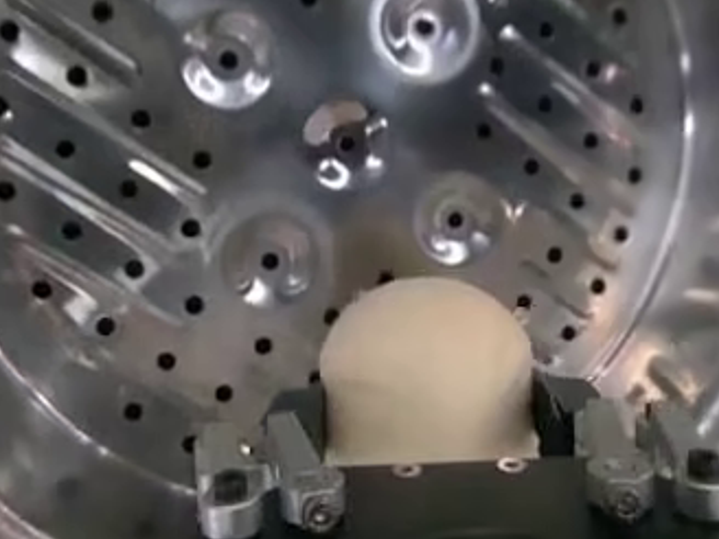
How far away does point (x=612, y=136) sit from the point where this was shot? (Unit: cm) 27.5
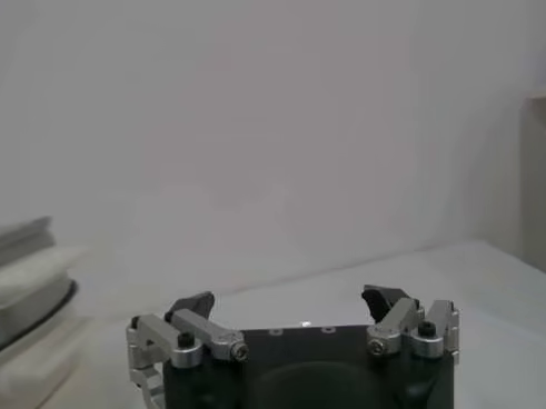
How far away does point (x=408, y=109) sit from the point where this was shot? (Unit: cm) 57.7
